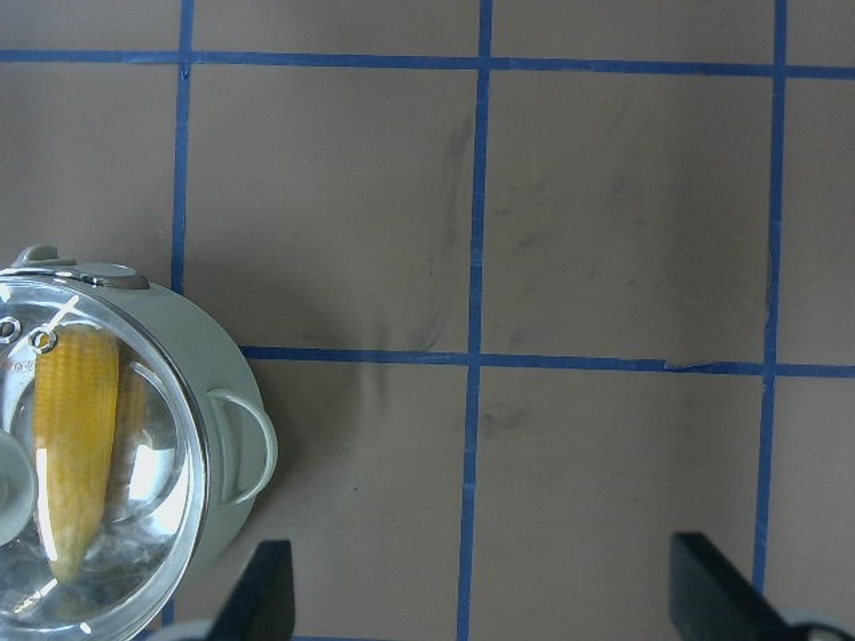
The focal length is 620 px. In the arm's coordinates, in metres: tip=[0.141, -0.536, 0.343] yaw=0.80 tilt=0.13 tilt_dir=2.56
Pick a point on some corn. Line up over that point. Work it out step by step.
Corn: at (78, 373)
Where the gripper would land: (458, 405)
Gap right in the picture ≈ -0.254 m
Gap up in the picture ≈ 0.036 m
Picture right, in the arm's axes = (cos(yaw), sin(yaw)) = (cos(0.80), sin(0.80)) = (0.697, 0.717)
Picture up, in the arm's axes = (-sin(yaw), cos(yaw)) = (-0.717, 0.697)
Move = gap right · picture right + gap up · picture up = -0.254 · (0.697, 0.717) + 0.036 · (-0.717, 0.697) = (-0.203, -0.157) m
New position = tip + move = (0.141, -0.536) + (-0.203, -0.157) = (-0.062, -0.693) m
Distance to move = √((-0.203)² + (-0.157)²) = 0.257 m
Lined up already (within 0.02 m)? 0.257 ≥ 0.02, so no
